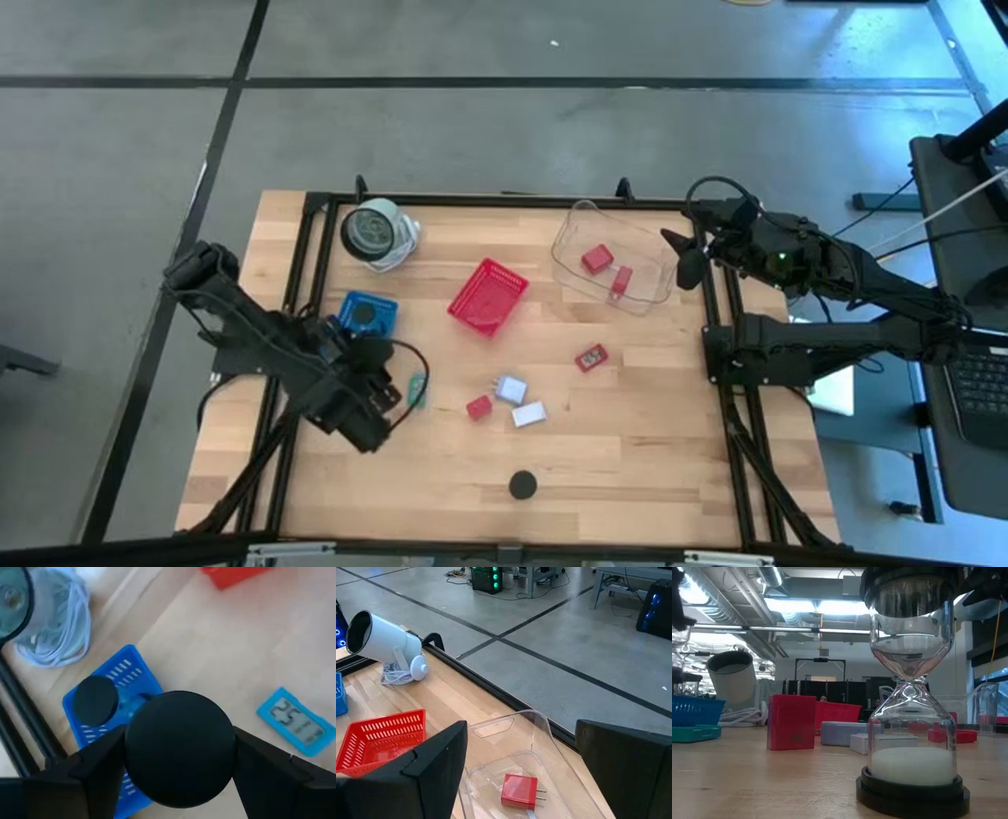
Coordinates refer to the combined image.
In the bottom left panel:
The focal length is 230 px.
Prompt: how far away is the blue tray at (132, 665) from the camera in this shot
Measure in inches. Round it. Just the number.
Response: 11

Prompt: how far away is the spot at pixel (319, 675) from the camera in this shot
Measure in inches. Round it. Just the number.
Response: 9

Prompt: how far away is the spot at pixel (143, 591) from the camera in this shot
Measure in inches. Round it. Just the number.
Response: 13

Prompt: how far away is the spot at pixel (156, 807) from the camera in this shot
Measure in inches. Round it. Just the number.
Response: 10

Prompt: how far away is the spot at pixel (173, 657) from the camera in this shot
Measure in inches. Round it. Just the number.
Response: 11

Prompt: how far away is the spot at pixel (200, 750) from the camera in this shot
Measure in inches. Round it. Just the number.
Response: 3

